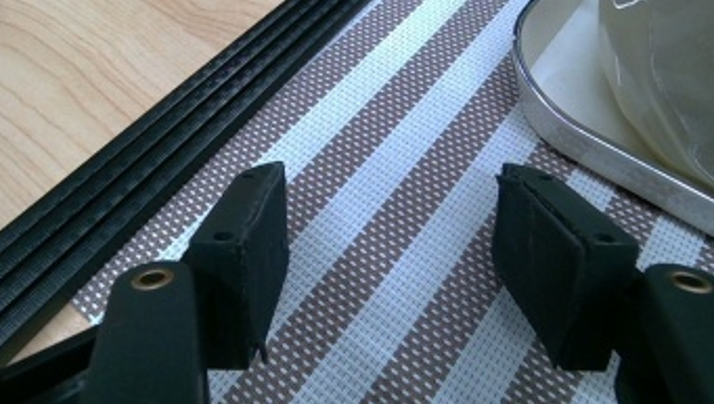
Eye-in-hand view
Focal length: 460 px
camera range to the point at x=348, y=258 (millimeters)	109
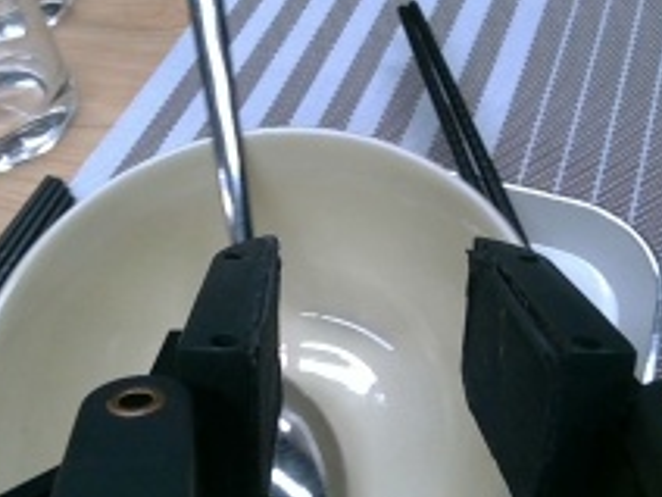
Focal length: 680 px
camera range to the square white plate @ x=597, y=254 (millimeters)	211
